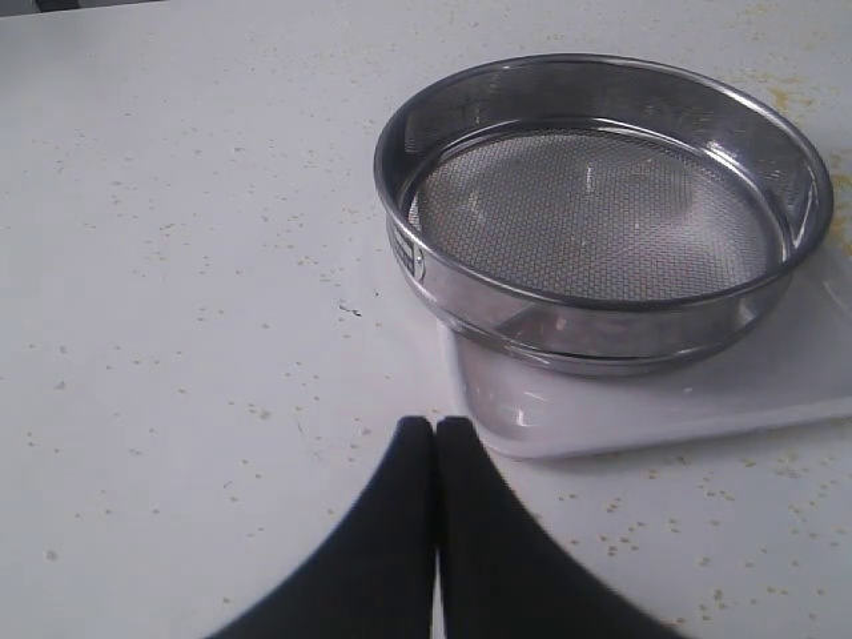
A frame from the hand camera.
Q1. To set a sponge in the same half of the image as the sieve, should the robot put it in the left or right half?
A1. Right.

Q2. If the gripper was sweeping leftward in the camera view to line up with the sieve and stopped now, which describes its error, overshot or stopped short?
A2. Overshot.

